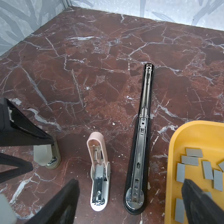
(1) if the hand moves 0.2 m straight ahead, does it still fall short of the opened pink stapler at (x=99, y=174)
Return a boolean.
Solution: false
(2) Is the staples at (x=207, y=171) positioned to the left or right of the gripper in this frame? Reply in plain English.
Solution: Measured against the claw, the staples at (x=207, y=171) lies right.
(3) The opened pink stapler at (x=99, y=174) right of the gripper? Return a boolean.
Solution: false
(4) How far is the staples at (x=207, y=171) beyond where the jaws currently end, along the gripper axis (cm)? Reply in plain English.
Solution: Looking down the gripper's axis, the fingertips are behind the staples at (x=207, y=171) by 8.1 cm.
